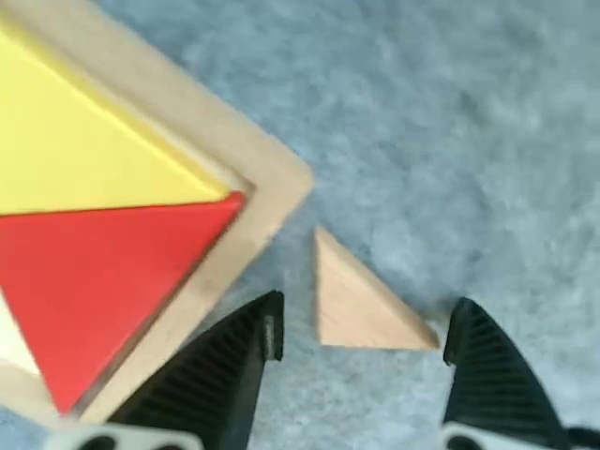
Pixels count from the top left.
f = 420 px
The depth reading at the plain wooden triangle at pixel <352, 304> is 11.3 cm.
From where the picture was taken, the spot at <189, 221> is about 10.2 cm away.
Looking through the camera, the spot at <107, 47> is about 9.4 cm away.
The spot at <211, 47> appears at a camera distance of 9.4 cm.
